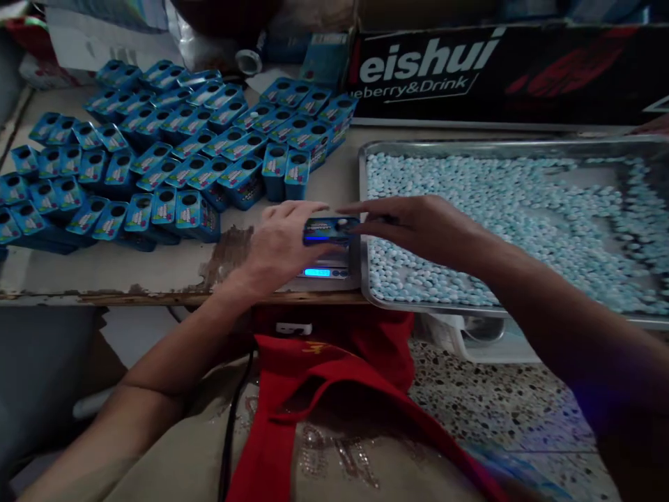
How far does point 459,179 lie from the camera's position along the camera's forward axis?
0.48 metres

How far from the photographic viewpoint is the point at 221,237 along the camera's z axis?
0.37 m

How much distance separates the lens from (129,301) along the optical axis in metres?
0.30

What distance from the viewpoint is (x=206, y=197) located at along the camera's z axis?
1.036ft

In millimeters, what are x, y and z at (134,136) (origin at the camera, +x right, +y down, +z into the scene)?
(-360, -279, 334)

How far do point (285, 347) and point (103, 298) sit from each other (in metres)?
0.33

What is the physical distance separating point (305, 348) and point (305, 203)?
0.26 metres

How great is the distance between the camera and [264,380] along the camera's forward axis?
20.9 centimetres

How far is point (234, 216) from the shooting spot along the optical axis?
1.283ft

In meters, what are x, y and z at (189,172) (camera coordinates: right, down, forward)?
(-0.222, -0.163, 0.305)

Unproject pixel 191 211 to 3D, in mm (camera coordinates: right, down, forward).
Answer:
(-206, -78, 288)

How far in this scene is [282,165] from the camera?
0.33 metres

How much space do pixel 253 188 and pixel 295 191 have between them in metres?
0.07

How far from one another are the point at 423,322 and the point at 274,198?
948mm

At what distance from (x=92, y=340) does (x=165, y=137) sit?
34.80 inches

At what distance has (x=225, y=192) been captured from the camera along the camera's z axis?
351 mm

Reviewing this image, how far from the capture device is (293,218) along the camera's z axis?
0.24 m
